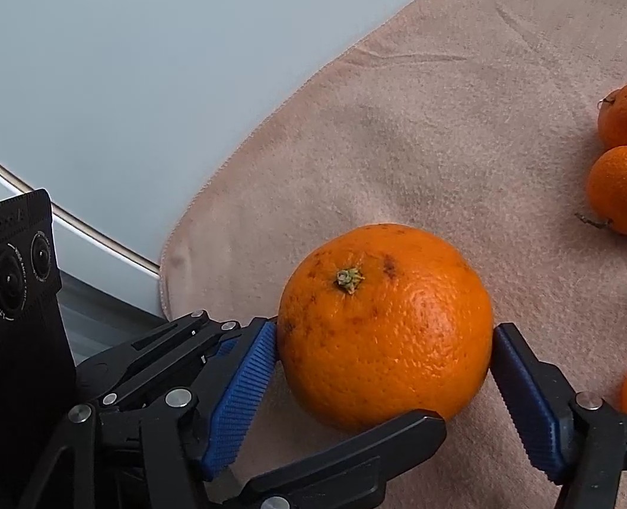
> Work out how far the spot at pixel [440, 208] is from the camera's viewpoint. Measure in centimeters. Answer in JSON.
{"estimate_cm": 16.1}
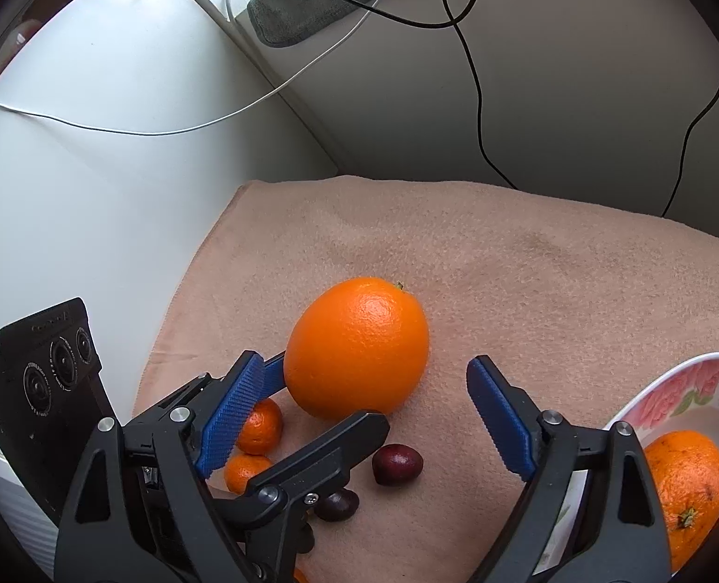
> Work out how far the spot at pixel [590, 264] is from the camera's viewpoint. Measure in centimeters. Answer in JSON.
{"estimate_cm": 11.9}
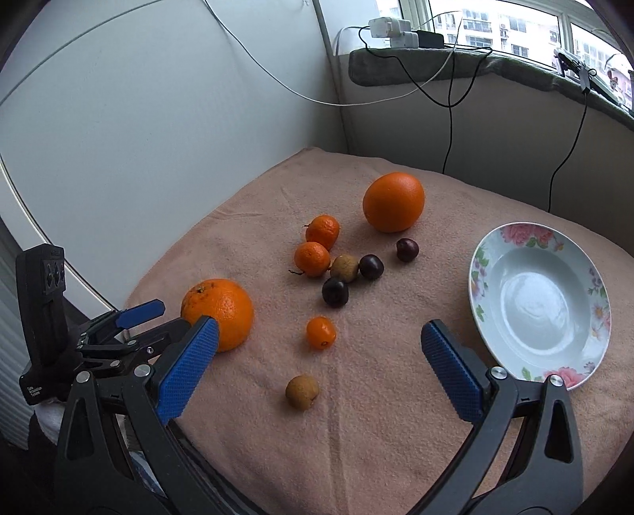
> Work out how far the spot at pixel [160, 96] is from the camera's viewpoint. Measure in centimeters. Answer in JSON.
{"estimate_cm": 23.1}
